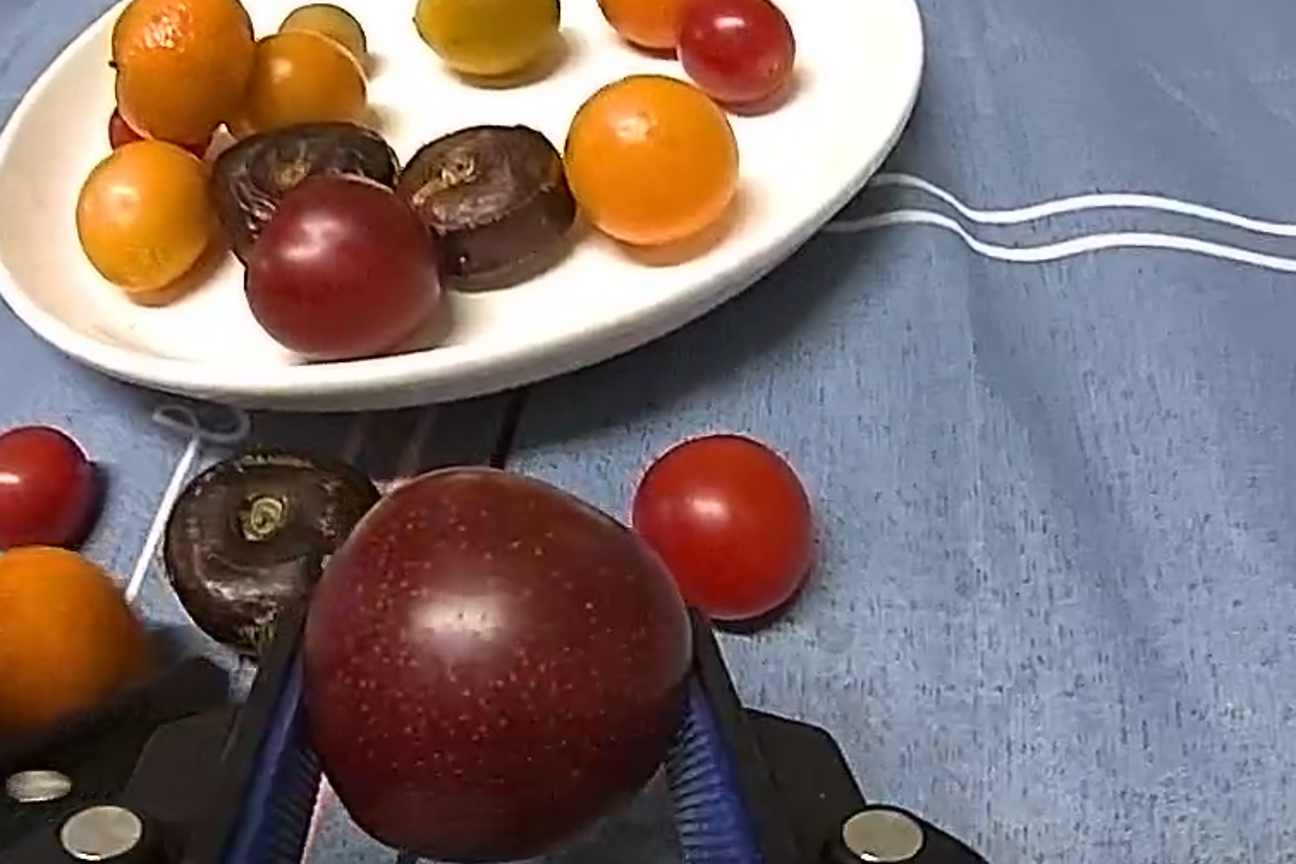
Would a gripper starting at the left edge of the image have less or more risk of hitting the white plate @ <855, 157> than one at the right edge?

Less.

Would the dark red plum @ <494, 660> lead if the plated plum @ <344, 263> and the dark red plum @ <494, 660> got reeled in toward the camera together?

Yes.

